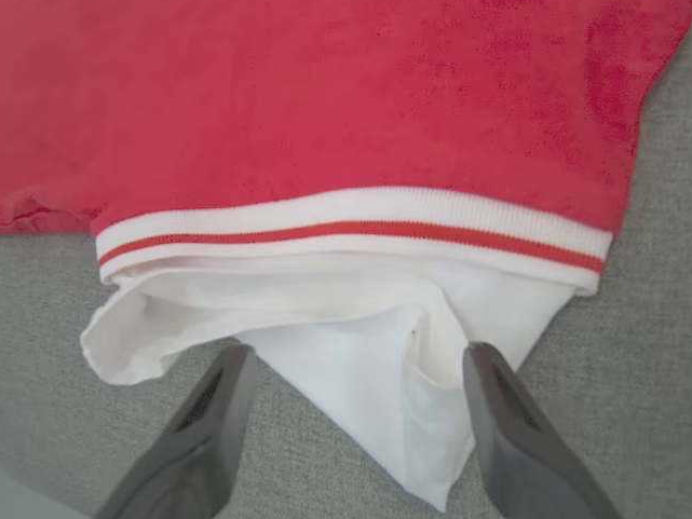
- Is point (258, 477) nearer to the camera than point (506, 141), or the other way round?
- In the depth comparison of point (506, 141) and point (258, 477), the closer one is point (506, 141).
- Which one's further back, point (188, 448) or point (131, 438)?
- When point (188, 448) and point (131, 438) are compared by camera distance, the farther is point (131, 438).
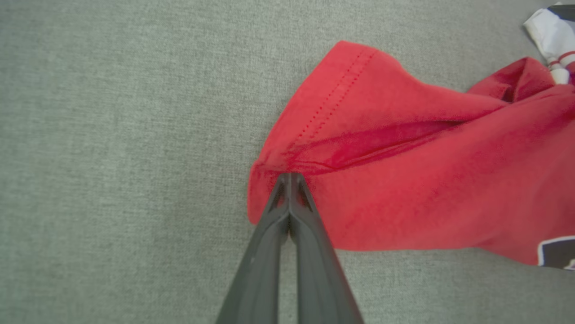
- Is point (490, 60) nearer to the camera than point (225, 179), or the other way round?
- In the depth comparison of point (225, 179) and point (490, 60), the closer one is point (225, 179).
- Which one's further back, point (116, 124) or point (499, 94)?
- When point (116, 124) and point (499, 94) are compared by camera distance, the farther is point (499, 94).
